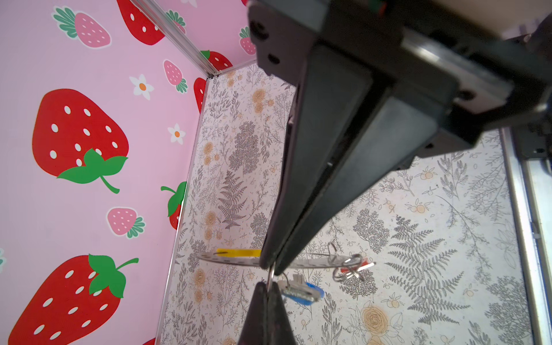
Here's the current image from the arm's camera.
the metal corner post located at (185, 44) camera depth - 64 centimetres.
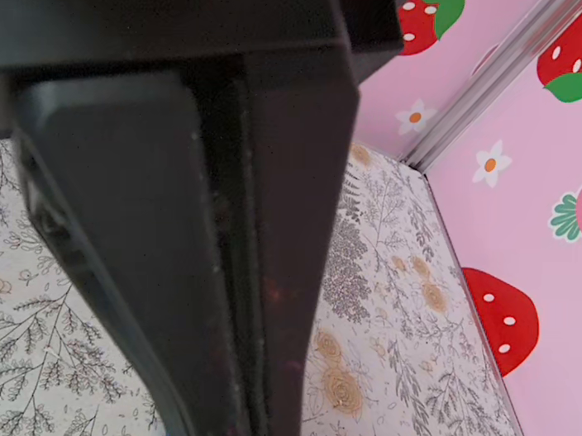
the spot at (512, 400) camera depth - 65 centimetres.
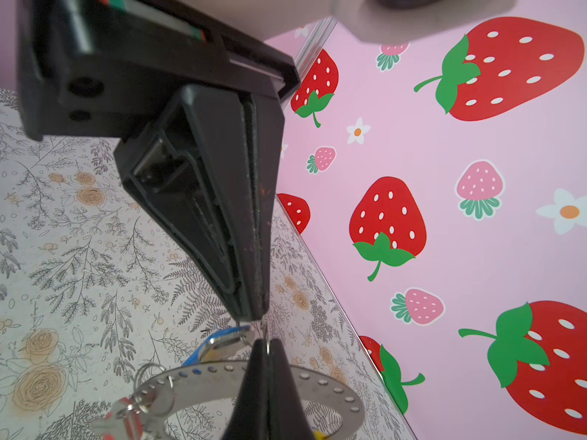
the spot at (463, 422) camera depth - 48 centimetres.
